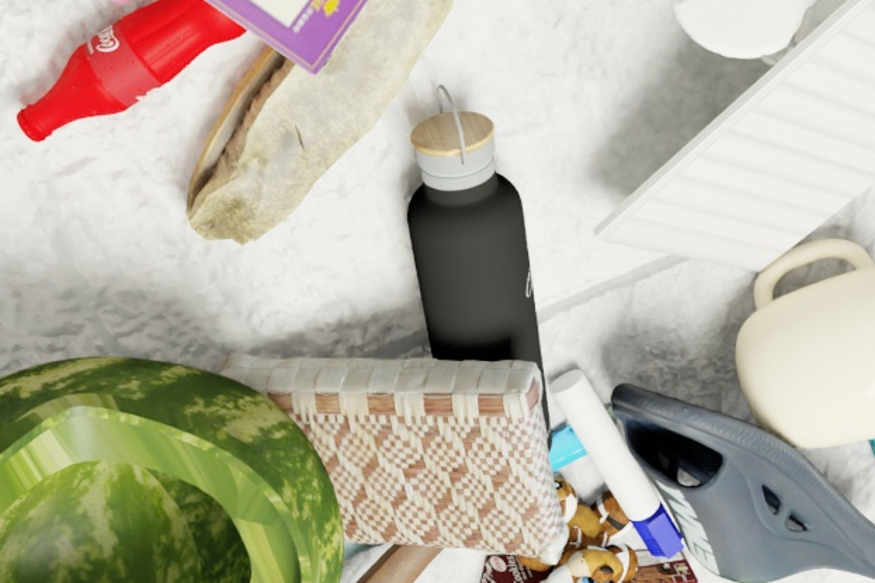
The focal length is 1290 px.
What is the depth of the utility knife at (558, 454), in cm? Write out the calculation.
Opposite edges: (345, 557), (573, 428)
True span parallel to the image plane ≈ 16.3 cm
Span in the image = √((573 − 345)² + (557 − 428)²) = 262 px
Distance from the camera = focal length × true span ÷ span in the image = 1290 × 16.3 ÷ 262 = 80.3 cm
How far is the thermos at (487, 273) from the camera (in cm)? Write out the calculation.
Opposite edges: (438, 89), (544, 418)
True span parallel to the image plane ≈ 18.6 cm
Span in the image = √((544 − 438)² + (418 − 89)²) = 346 px
Distance from the camera = focal length × true span ÷ span in the image = 1290 × 18.6 ÷ 346 = 69.3 cm
